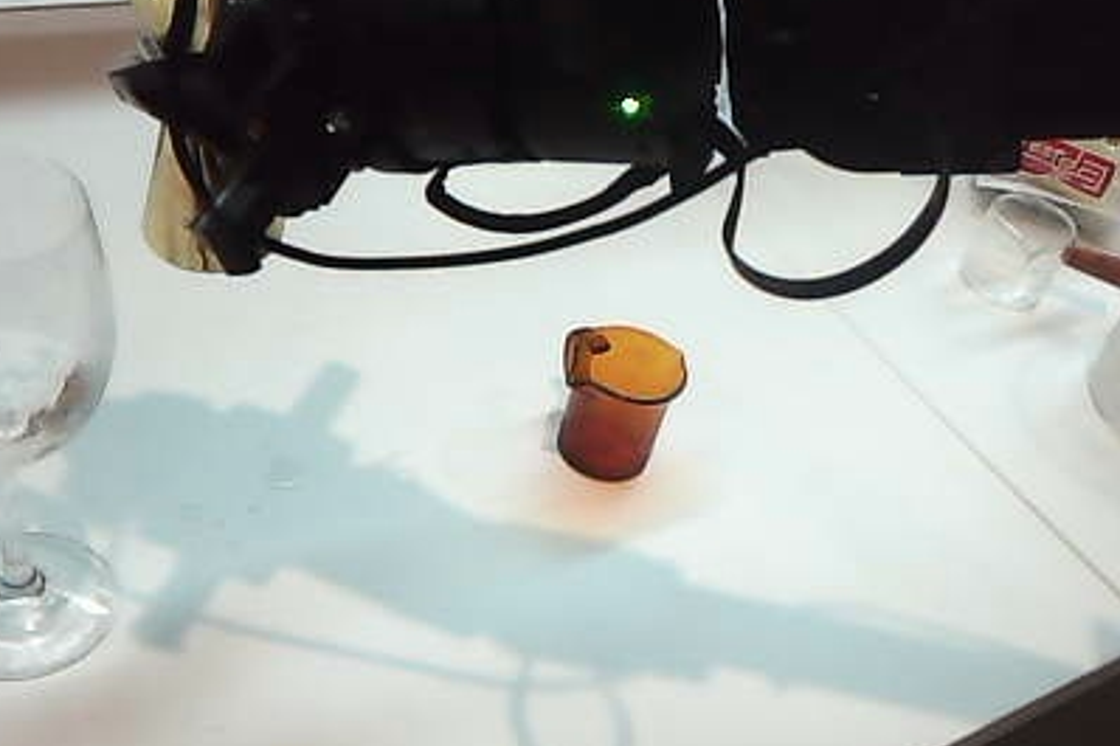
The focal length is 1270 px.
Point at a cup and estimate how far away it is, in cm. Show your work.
Location: (626, 373)
Opposite edges: (617, 480), (626, 329)
Apparent size = √((626 − 617)² + (480 − 329)²) = 151 px
True size ≈ 7.9 cm
Distance = focal length × true size / apparent size = 1270 × 7.9 / 151 = 66.4 cm
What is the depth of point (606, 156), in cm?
37.1
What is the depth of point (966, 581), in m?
0.677
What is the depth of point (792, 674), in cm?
60.4
